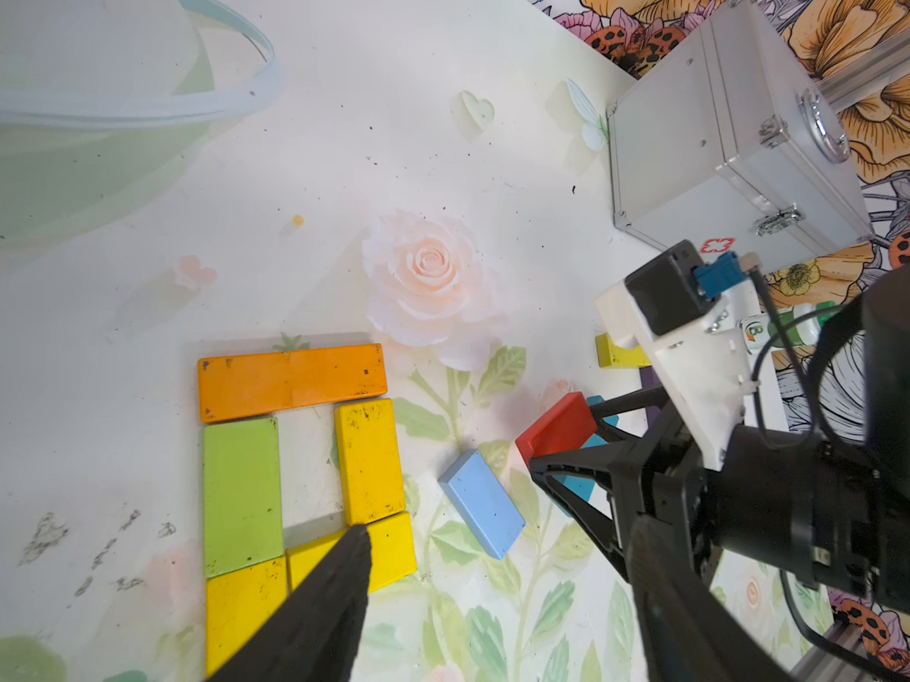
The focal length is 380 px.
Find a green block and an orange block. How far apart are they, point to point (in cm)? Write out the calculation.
Green block: at (242, 495), depth ≈ 17.6 cm
Orange block: at (290, 382), depth ≈ 19.8 cm
Offset across the image ≈ 4.7 cm
Depth offset = 19.8 - 17.6 = 2.2 cm
Total distance = sqrt(offset across the image^2 + depth offset^2) = sqrt(4.7^2 + 2.2^2) = 5.2 cm
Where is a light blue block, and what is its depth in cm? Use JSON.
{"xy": [480, 501], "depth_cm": 24.0}
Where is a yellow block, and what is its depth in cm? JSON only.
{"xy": [369, 461], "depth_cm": 21.0}
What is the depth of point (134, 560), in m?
0.162
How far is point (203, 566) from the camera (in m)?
0.173
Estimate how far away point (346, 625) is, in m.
0.080
